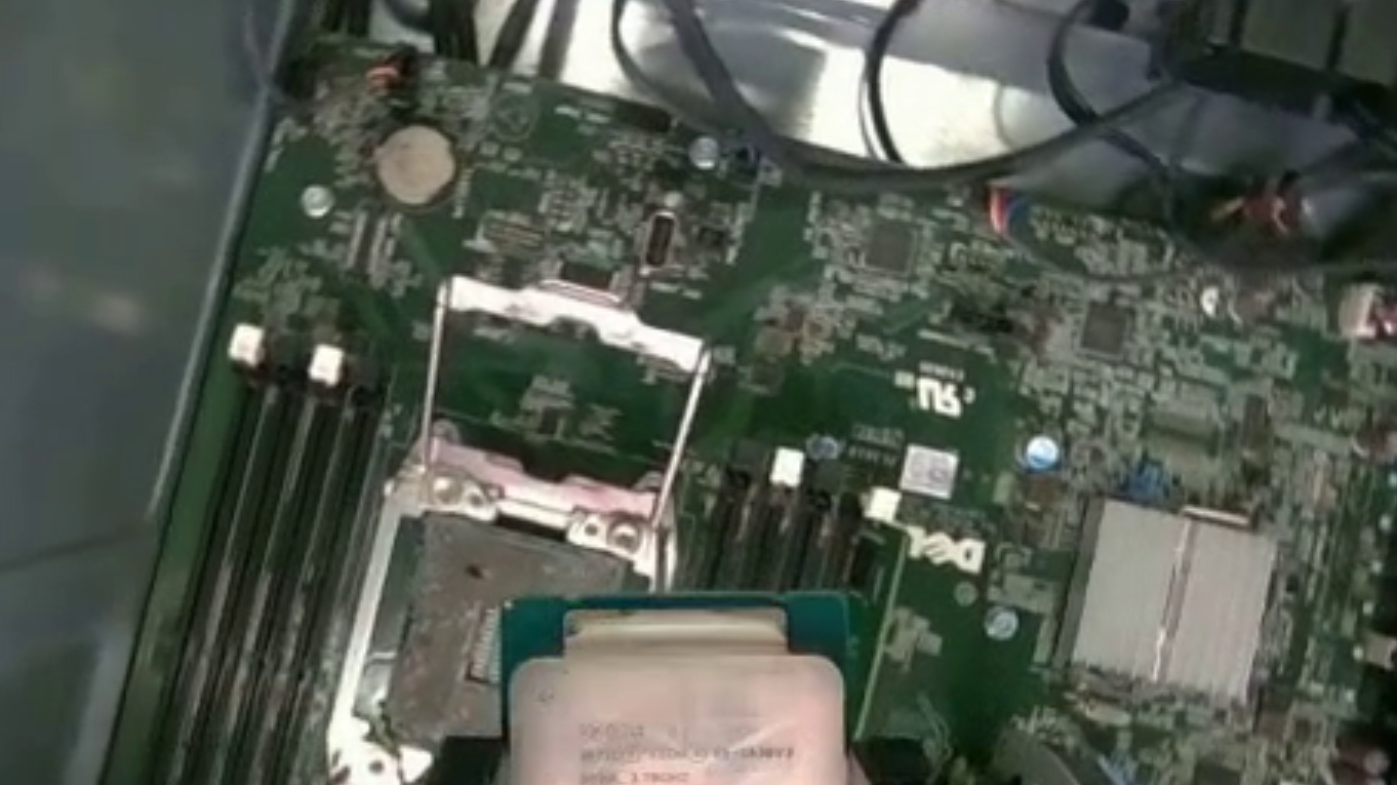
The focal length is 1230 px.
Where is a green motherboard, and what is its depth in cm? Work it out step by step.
Pixel: (1100, 503)
Endpoints: (186, 456), (1356, 690)
Span in pixels = √((1356 - 186)² + (690 - 456)²) = 1193 px
True span ≈ 30.1 cm
Distance = focal length × true span / span in pixels = 1230 × 30.1 / 1193 = 31.0 cm
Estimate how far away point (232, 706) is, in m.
0.306
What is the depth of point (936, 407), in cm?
31.0
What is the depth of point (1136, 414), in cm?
30.9
